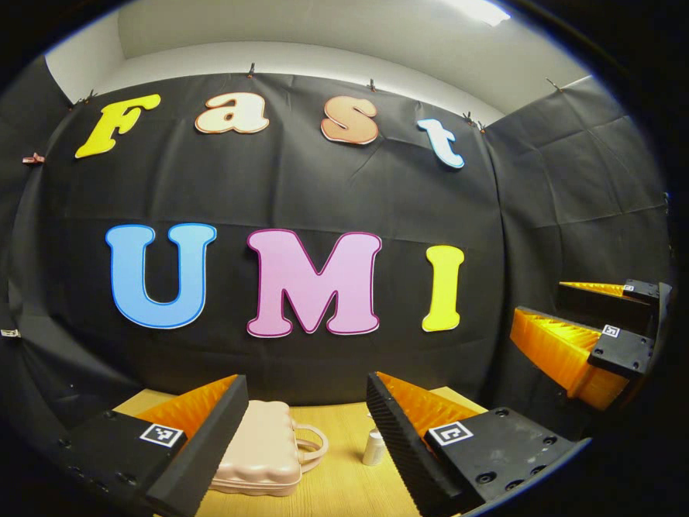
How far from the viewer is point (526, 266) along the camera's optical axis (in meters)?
0.833

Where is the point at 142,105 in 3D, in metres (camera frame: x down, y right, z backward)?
(-0.685, -0.733, -0.531)

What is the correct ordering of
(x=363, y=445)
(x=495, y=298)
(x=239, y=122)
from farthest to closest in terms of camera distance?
1. (x=495, y=298)
2. (x=239, y=122)
3. (x=363, y=445)

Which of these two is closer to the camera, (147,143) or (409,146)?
(147,143)

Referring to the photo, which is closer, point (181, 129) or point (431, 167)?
point (181, 129)

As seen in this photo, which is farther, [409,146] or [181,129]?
[409,146]

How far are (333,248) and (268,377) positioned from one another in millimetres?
448

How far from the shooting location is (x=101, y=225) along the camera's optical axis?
18.66 inches

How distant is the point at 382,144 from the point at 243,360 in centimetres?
86.1

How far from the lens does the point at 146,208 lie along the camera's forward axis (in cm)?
53.1

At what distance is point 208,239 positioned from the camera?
22.59 inches

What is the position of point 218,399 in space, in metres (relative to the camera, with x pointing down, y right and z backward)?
(0.078, -0.058, -0.092)

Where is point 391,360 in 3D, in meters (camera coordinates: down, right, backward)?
(0.351, 0.153, -0.702)

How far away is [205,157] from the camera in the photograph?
59.6 centimetres

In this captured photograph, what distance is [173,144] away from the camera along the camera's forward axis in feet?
1.861

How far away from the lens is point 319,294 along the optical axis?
642 mm

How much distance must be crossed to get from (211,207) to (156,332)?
1.402ft

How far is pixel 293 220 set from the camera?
25.79 inches

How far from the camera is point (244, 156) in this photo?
62.7 centimetres

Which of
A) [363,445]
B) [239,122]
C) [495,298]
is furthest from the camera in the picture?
[495,298]

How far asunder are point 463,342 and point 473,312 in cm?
12.5

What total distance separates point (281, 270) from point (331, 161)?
388 mm

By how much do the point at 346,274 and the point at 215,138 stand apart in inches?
23.95
